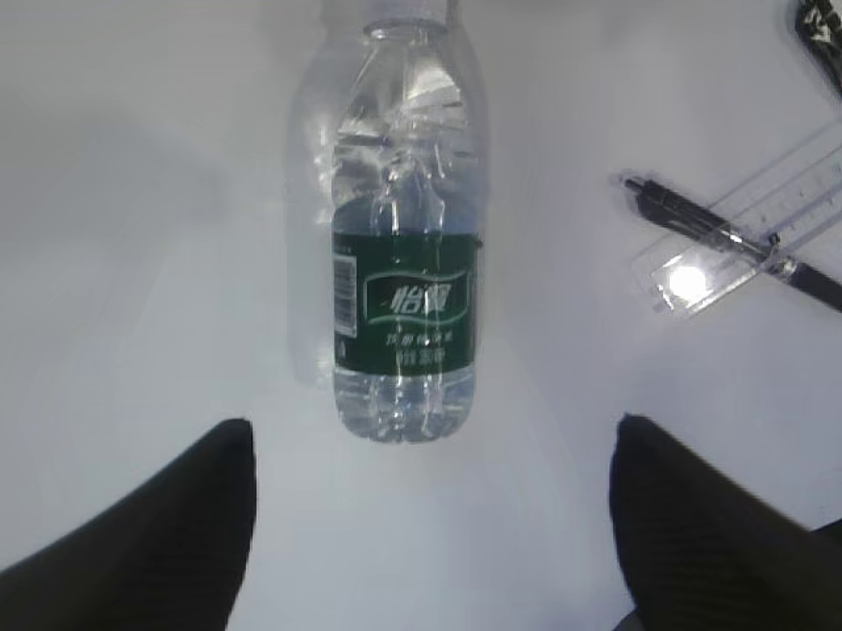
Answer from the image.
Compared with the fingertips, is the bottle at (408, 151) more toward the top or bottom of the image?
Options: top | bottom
top
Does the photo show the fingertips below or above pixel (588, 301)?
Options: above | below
below
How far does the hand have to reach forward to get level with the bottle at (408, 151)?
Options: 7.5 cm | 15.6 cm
15.6 cm
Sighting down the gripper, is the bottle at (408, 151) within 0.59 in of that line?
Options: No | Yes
No
